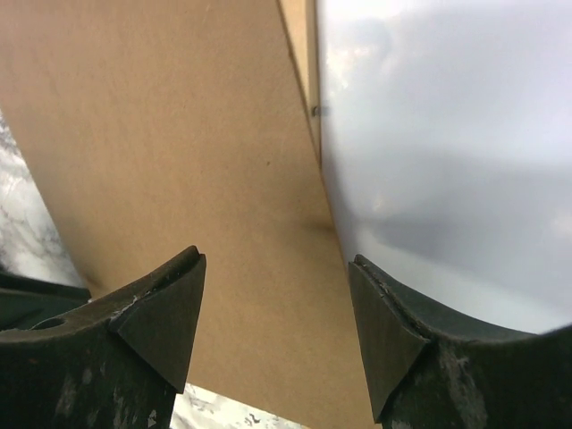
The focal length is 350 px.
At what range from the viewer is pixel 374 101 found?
5.78 inches

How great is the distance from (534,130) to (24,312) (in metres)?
0.36

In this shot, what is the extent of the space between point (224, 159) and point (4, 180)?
0.31 m

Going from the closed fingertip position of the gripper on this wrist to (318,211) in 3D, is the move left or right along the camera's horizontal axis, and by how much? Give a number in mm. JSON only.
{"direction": "right", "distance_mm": 20}

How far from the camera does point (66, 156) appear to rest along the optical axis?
0.28m

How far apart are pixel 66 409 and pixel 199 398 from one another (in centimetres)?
28.9

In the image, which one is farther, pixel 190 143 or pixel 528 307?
pixel 190 143

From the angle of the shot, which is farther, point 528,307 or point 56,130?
point 56,130

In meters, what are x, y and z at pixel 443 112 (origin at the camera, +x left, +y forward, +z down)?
(-0.060, 0.135, -0.041)

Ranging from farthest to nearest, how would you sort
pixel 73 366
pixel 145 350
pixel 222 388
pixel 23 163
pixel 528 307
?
pixel 23 163
pixel 222 388
pixel 528 307
pixel 145 350
pixel 73 366

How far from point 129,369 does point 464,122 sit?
138mm

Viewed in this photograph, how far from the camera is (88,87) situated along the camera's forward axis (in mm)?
237

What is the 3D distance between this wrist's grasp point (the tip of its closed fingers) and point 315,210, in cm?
3.8

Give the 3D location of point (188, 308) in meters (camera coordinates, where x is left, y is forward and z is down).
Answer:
(0.038, 0.134, 0.035)

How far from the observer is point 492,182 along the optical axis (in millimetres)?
135

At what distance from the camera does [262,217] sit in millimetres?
196

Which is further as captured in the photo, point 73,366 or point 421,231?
point 421,231

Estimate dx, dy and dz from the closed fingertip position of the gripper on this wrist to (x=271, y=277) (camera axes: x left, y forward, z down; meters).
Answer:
(0.005, 0.059, 0.016)

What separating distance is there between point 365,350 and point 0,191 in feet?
1.42

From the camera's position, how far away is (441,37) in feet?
0.42

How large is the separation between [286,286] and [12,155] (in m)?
0.31

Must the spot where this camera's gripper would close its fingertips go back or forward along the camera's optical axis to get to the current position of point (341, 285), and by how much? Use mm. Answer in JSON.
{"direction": "forward", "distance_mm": 31}

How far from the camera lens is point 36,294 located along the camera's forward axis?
0.934 feet

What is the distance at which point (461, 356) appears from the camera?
54 mm

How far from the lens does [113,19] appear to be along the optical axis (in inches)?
8.03

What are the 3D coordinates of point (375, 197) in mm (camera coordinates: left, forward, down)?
(-40, 162, -9)

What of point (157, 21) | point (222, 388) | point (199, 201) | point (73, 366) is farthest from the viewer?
point (222, 388)
